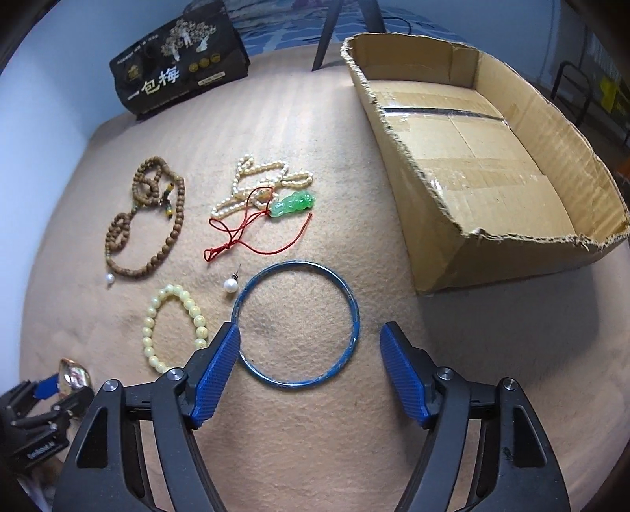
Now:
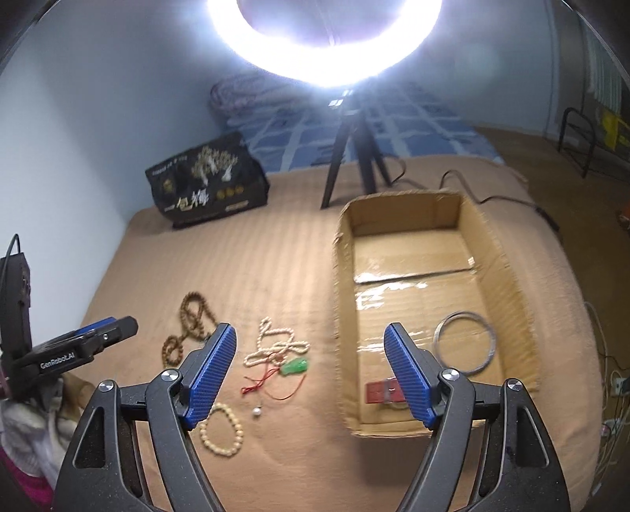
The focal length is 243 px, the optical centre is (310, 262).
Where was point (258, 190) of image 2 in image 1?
[238, 60]
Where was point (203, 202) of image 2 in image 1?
[172, 79]
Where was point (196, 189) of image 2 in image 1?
[165, 68]
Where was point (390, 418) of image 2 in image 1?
hidden
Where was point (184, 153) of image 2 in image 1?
[154, 32]
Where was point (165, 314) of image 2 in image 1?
[118, 198]
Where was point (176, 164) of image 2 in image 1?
[144, 45]
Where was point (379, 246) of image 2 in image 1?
[391, 85]
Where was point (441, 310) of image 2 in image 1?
[483, 144]
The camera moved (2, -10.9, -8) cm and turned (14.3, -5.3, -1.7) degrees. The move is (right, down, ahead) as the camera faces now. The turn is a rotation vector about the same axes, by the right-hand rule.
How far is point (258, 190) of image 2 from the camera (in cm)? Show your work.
In image 1: (238, 60)
Lens distortion: too large to triangulate
Depth ~ 41.8 cm
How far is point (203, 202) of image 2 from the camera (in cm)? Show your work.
In image 1: (172, 79)
Lens distortion: too large to triangulate
Depth ~ 42.4 cm
